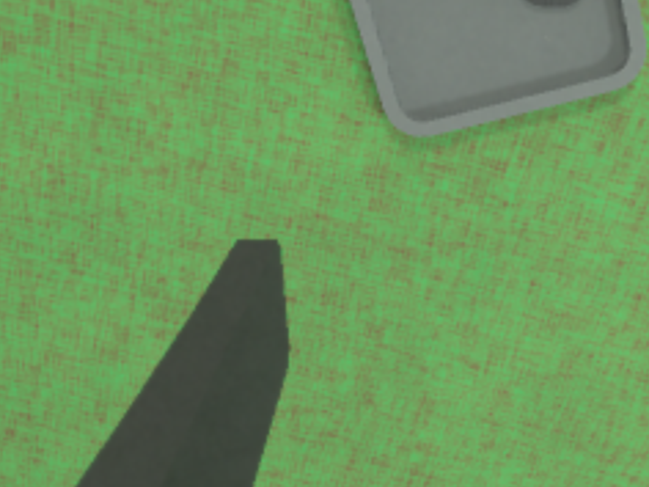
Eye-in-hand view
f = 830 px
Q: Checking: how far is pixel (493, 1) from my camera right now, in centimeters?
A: 32.1 centimeters
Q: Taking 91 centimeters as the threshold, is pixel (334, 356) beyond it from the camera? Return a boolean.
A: false
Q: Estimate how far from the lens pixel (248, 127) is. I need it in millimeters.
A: 366 millimeters
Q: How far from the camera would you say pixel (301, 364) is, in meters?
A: 0.412 meters
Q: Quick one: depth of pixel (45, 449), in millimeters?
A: 460 millimeters
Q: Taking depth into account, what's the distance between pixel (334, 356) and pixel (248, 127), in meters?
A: 0.118 meters
